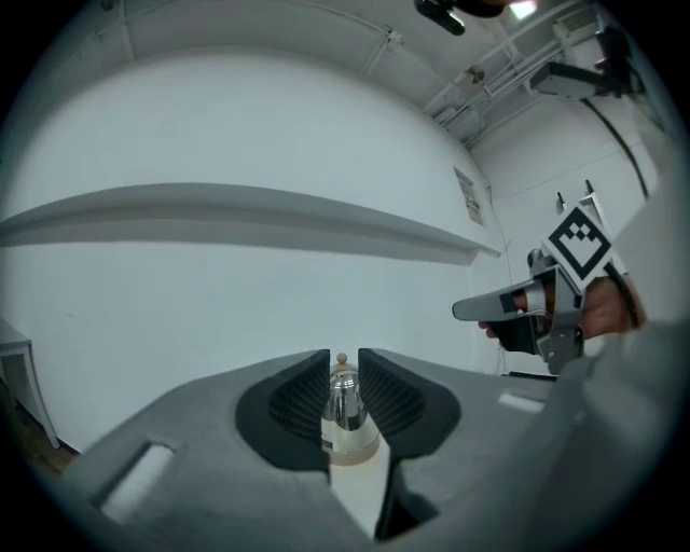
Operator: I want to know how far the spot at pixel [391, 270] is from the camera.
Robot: Approx. 82.7 cm
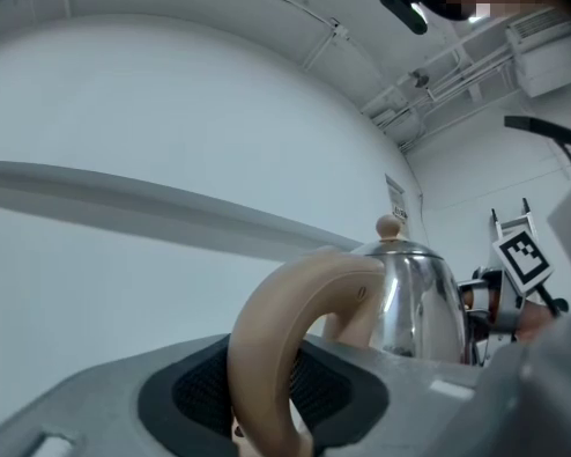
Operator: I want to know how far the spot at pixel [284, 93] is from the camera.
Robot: Approx. 102.6 cm
